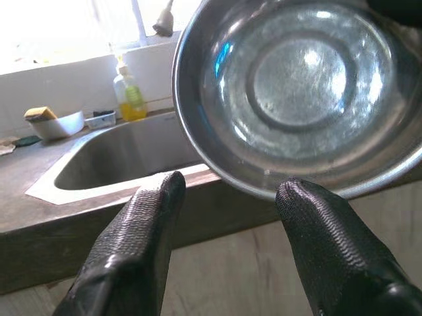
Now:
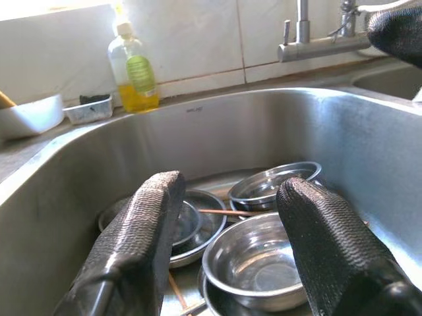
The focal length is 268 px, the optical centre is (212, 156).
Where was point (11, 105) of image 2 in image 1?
[54, 118]
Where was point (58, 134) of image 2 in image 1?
[81, 135]
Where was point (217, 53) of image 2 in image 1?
hidden
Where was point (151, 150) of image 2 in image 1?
[142, 146]
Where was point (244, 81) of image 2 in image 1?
hidden
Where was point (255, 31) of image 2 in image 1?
hidden
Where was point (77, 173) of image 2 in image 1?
[97, 156]
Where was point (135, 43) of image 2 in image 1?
[130, 78]
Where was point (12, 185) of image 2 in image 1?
[70, 156]
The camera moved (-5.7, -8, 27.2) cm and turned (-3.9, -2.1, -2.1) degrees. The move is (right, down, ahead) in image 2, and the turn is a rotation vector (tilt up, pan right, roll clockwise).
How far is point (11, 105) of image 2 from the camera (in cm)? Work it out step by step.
In image 1: (54, 118)
Lens distortion: small
Without the rotation = (54, 118) rotated by (3.9, 2.1, 2.1) degrees = (67, 95)
Parallax in x = 67 - 11 = 56 px
Pixels from centre = 67 - 212 = -145 px
Depth = (focal length * move right - pixels from centre * move ahead) / parallax = (268 * (-5.7) - (-145) * 27.2) / 56 = (-1527.6 - (-3944)) / 56 = 2416.4 / 56 = 43.1 cm
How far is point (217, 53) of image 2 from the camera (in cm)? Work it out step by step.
In image 1: hidden, so can't triangulate
Depth ~ 54.2 cm
